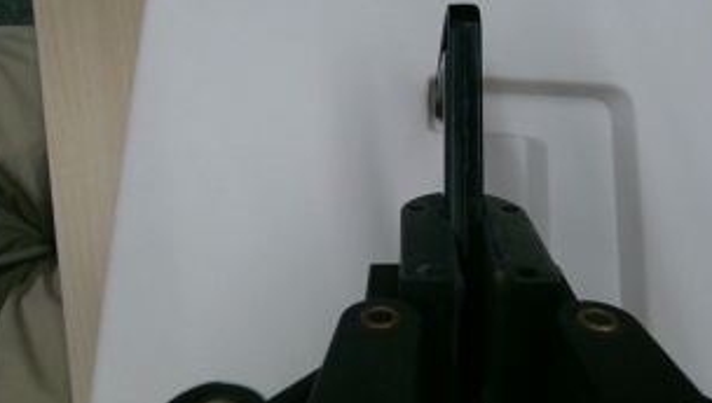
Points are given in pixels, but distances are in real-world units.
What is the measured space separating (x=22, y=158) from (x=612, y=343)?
47.7 cm

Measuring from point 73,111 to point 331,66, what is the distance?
0.268 m

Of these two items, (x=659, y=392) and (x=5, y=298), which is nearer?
(x=659, y=392)

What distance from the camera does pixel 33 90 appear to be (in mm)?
427

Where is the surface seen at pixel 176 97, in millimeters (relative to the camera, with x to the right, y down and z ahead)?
(-50, -30, 149)

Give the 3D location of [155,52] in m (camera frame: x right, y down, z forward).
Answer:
(-0.059, -0.044, 0.156)

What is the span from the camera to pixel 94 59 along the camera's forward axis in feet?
1.180

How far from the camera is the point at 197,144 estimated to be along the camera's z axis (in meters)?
0.142

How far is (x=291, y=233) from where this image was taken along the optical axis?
129 mm

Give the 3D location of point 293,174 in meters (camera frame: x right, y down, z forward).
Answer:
(-0.016, -0.007, 0.135)

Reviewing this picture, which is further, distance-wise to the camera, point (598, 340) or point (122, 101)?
point (122, 101)

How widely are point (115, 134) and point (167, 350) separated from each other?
0.259m

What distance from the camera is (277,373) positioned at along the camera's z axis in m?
0.119

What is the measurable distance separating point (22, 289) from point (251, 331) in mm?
378

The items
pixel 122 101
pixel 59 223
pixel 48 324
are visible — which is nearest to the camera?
pixel 59 223

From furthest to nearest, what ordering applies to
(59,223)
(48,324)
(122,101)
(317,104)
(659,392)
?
(48,324), (122,101), (59,223), (317,104), (659,392)

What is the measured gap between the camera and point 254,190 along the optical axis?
0.134 m

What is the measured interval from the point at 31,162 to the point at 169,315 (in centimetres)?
38.0

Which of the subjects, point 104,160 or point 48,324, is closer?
point 104,160

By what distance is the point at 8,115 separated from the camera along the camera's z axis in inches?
16.62

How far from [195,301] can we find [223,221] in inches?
0.80

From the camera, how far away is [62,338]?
1.304 ft

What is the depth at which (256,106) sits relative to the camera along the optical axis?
5.66 inches
